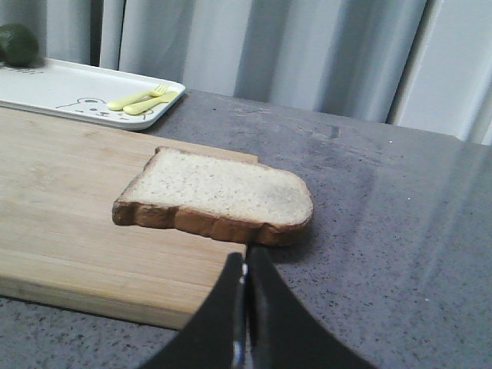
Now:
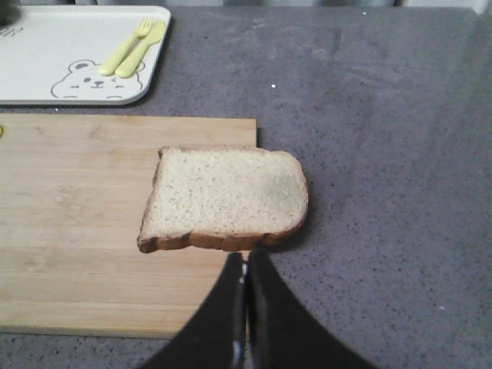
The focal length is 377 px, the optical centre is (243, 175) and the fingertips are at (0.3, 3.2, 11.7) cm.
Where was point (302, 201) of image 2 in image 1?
[307, 207]
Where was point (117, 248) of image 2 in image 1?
[85, 216]
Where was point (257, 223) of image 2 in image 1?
[256, 214]
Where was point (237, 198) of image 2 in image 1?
[235, 193]
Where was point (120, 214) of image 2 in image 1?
[98, 191]
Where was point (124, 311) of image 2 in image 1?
[75, 269]
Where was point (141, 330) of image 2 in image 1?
[92, 291]
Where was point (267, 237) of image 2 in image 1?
[266, 228]
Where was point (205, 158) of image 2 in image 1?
[205, 161]
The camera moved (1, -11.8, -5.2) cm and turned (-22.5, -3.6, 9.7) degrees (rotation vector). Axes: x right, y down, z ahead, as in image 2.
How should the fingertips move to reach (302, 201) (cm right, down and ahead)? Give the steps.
Same point in image 1: (307, 207)
Lens distortion: small
Without the rotation = (307, 207) rotated by (22.5, 3.6, -9.7) degrees = (327, 41)
Shift in y = 41 − 201 = -160 px
Pixels from centre = 41 − 175 = -134 px
Depth = (focal length × move down − pixels from centre × move ahead) ÷ shift = (377 × (-11.8) − (-134) × (-5.2)) ÷ (-160) = (-4448.6 − 696.8) ÷ (-160) = -5145.4 ÷ (-160) = 32.2 cm
Right of the camera = (x − centre x) × depth ÷ focal length = (302 − 243) × 32.2 ÷ 377 = 5.0 cm
Down from the camera = (y − centre y) × depth ÷ focal length = (201 − 175) × 32.2 ÷ 377 = 2.2 cm
From the fingertips = (right, down, depth) − fingertips = (5.0, 2.2, 32.2) − (0.3, 3.2, 11.7) = (4.7, -1.0, 20.5) cm
Between the fingers? no
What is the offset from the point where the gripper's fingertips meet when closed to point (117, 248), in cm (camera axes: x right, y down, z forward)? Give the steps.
Same point in image 1: (85, 216)
Lens distortion: small
Without the rotation = (85, 216) rotated by (22.5, 3.6, -9.7) degrees = (106, 91)
Shift in y = 91 − 248 = -157 px
Pixels from centre = 91 − 175 = -84 px
Depth = (focal length × move down − pixels from centre × move ahead) ÷ shift = (377 × (-11.8) − (-84) × (-5.2)) ÷ (-157) = (-4448.6 − 436.8) ÷ (-157) = -4885.4 ÷ (-157) = 31.1 cm
Right of the camera = (x − centre x) × depth ÷ focal length = (117 − 243) × 31.1 ÷ 377 = -10.4 cm
Down from the camera = (y − centre y) × depth ÷ focal length = (248 − 175) × 31.1 ÷ 377 = 6.0 cm
From the fingertips = (right, down, depth) − fingertips = (-10.4, 6.0, 31.1) − (0.3, 3.2, 11.7) = (-10.7, 2.8, 19.4) cm
Between the fingers? no
